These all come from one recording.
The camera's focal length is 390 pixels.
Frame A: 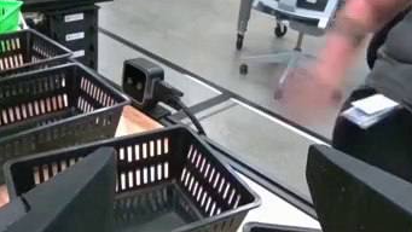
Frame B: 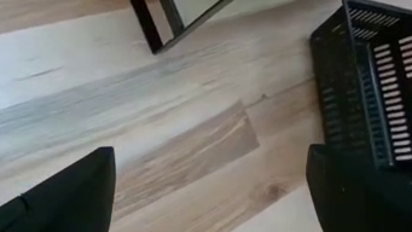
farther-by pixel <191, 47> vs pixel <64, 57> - 6cm
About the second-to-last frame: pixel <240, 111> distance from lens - 212cm
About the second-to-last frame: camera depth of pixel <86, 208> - 8cm
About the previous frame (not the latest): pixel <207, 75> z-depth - 238cm
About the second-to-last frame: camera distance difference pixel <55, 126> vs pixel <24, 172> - 5cm
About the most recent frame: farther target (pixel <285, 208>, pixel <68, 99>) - pixel <285, 208>
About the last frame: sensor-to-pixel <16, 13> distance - 23cm
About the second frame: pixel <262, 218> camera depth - 31cm
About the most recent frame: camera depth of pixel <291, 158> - 33cm
